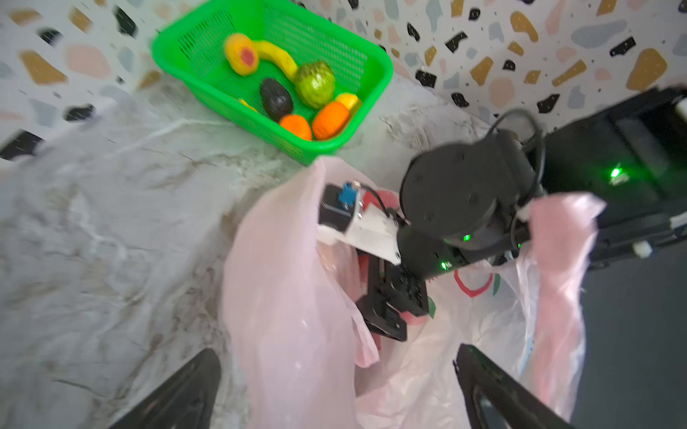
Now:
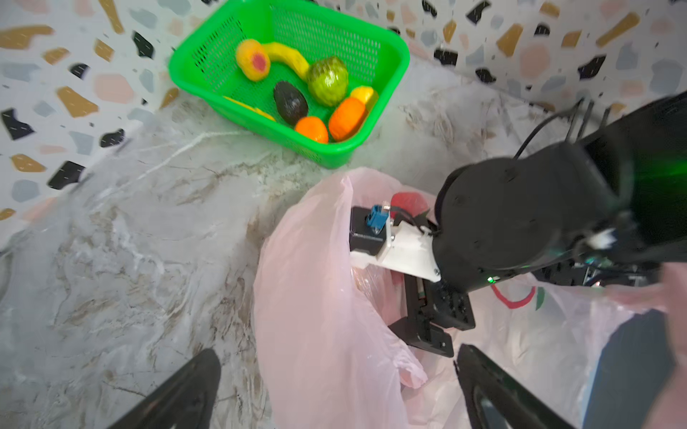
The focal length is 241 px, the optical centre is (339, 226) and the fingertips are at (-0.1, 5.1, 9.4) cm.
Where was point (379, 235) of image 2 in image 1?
[348, 210]
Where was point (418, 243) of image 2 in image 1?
[384, 226]
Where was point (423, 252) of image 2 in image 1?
[387, 237]
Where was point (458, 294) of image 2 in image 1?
[415, 280]
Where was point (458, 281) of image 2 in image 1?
[416, 267]
